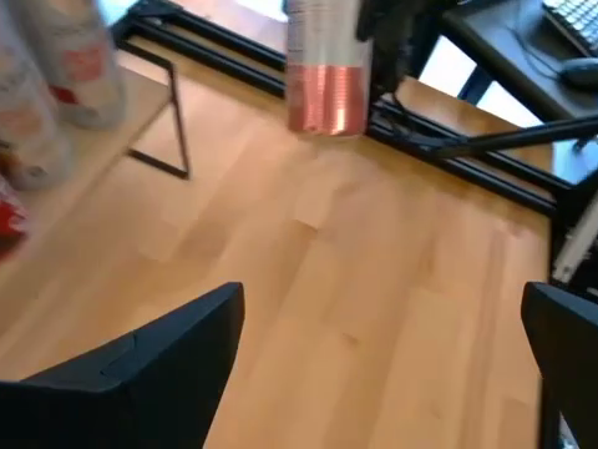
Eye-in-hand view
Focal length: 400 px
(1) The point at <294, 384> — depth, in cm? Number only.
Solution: 42.9
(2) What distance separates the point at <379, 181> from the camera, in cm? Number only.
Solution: 58.2
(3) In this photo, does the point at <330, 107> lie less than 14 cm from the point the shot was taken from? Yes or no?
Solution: No.
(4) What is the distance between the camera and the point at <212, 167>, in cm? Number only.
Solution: 55.0
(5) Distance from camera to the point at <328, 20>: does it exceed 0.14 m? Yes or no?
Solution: Yes.
